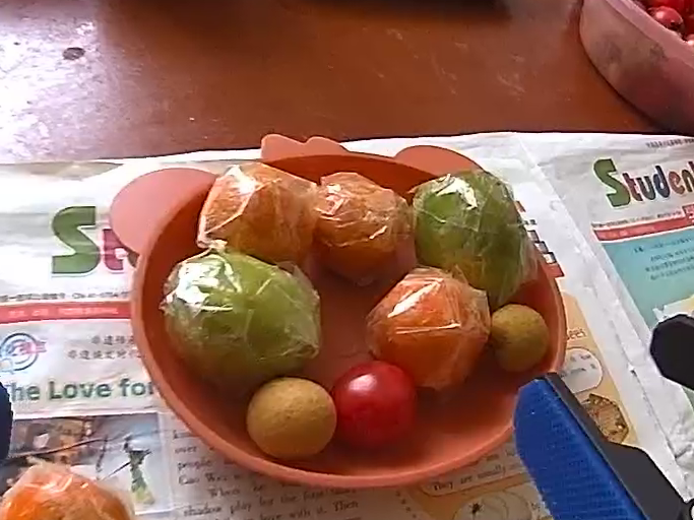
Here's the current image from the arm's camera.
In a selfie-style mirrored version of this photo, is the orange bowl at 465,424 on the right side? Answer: no
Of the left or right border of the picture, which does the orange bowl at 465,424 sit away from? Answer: left
